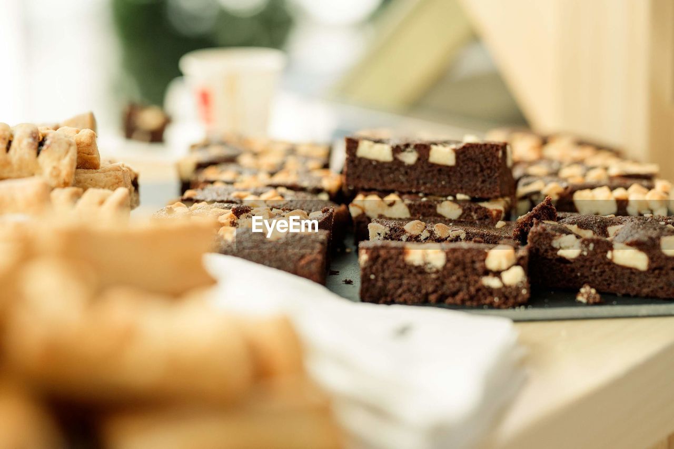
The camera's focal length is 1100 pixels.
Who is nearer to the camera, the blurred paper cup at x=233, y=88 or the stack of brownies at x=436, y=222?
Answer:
stack of brownies
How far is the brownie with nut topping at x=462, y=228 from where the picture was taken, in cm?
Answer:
49.1
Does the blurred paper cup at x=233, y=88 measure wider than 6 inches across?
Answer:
no
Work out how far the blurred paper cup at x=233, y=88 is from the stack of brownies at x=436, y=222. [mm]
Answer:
328
